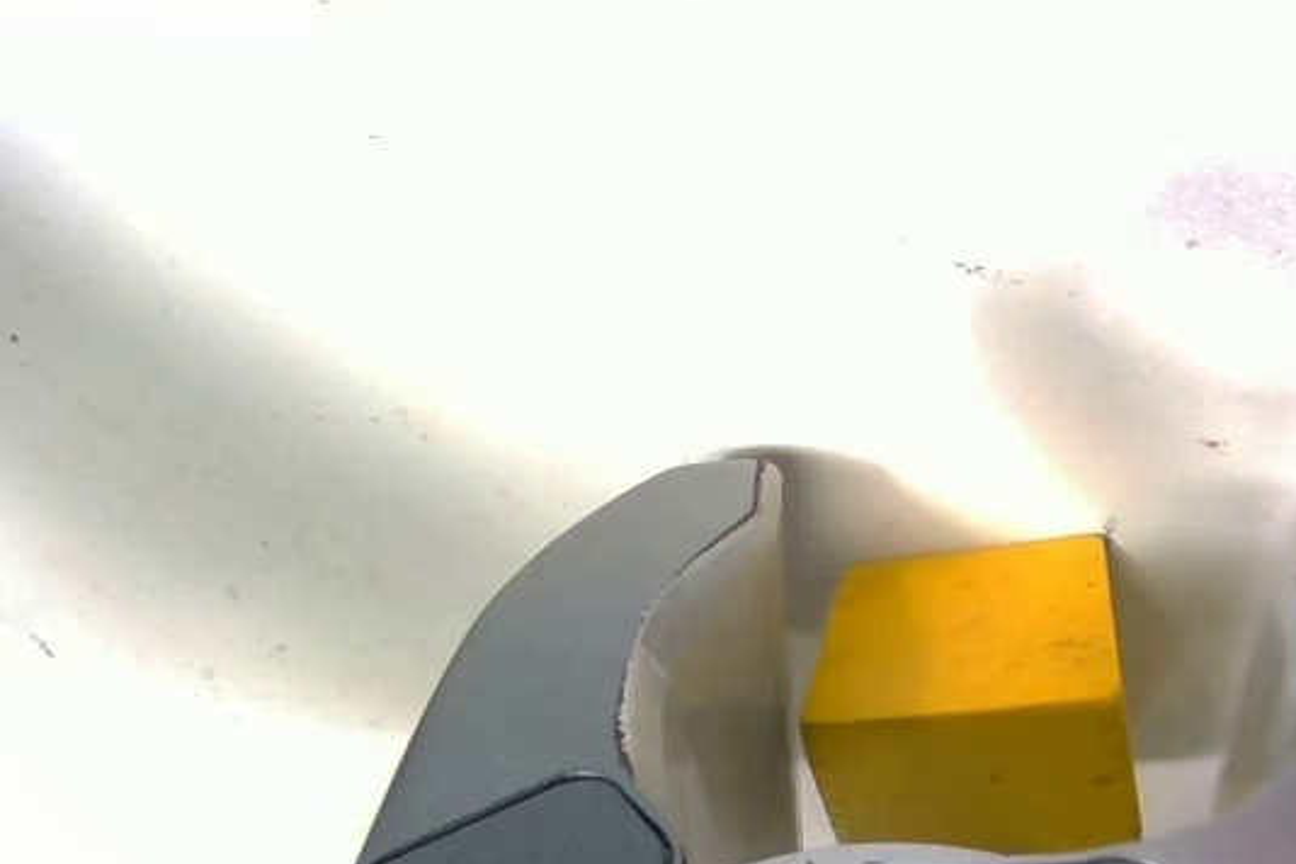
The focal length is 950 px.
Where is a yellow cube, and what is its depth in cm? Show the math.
Position in the image: (967, 707)
Edges: (805, 726), (1123, 687)
Apparent size = √((1123 − 805)² + (726 − 687)²) = 320 px
Actual size ≈ 3.9 cm
Depth = focal length × actual size ÷ apparent size = 950 × 3.9 ÷ 320 = 11.6 cm
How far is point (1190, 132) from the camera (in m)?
0.112
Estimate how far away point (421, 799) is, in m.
0.075
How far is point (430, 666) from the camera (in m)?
0.191
